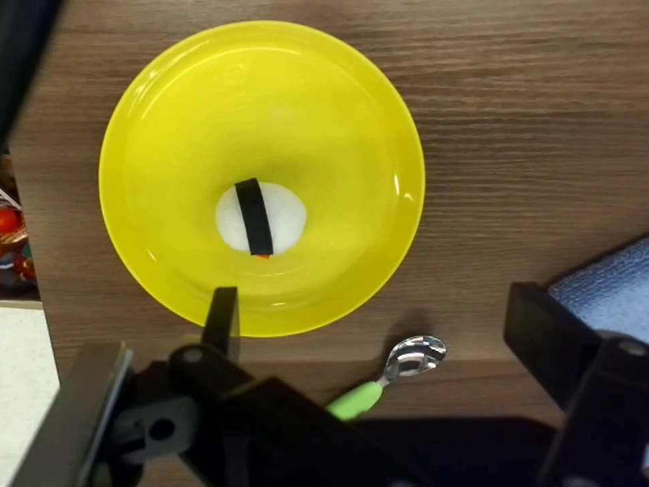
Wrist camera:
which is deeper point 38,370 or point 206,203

point 38,370

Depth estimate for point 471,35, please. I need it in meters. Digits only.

0.292

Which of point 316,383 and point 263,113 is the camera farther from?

point 316,383

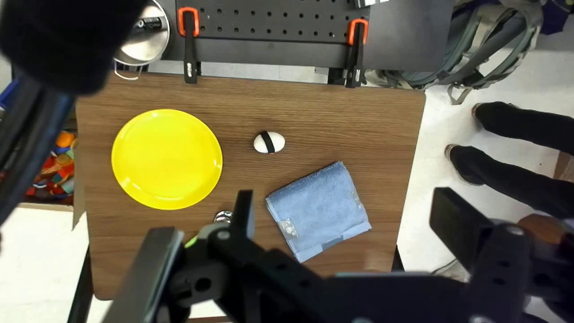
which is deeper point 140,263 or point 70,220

point 70,220

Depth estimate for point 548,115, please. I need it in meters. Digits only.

1.156

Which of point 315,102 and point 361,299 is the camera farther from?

point 315,102

